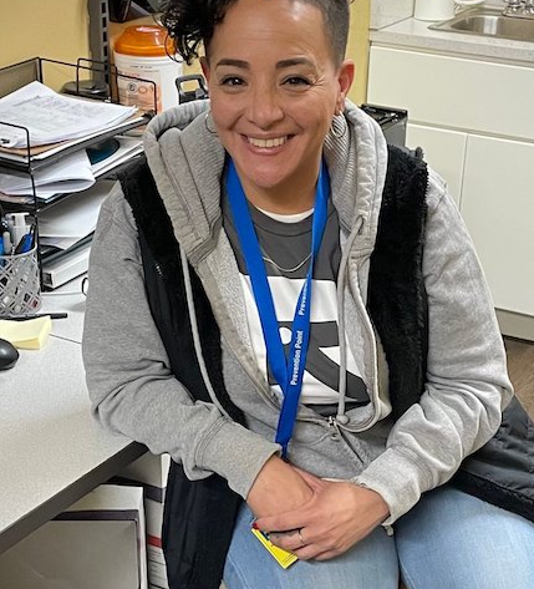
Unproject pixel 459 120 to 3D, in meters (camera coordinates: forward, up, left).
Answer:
(3.28, 0.51, -0.57)

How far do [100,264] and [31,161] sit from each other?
43cm

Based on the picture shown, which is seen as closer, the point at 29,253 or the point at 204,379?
the point at 204,379

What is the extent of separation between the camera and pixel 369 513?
4.76 feet

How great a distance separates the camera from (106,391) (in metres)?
1.53

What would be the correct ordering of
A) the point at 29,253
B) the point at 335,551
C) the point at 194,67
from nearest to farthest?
1. the point at 335,551
2. the point at 29,253
3. the point at 194,67

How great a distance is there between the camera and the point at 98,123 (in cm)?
203

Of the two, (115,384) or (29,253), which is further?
(29,253)

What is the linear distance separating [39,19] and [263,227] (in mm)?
907

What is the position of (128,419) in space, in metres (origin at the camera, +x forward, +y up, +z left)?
(1.52, -0.17, 0.19)

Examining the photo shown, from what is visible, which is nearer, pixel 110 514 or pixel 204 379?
pixel 204 379

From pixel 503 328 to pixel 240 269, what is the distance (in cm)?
210

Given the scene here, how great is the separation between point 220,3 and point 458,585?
2.65ft

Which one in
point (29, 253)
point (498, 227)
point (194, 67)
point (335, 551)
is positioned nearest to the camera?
point (335, 551)

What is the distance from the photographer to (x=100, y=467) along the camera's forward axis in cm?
151

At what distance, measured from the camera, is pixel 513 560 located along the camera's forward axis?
1451 mm

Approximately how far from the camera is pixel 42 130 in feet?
6.56

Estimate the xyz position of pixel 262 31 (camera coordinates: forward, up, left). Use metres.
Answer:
(1.40, 0.33, 0.01)

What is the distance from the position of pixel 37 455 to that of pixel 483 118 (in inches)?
82.4

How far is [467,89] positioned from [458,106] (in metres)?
0.06

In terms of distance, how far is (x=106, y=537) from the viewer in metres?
2.06

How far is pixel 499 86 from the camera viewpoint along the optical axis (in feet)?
10.5

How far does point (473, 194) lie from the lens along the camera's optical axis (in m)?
3.35
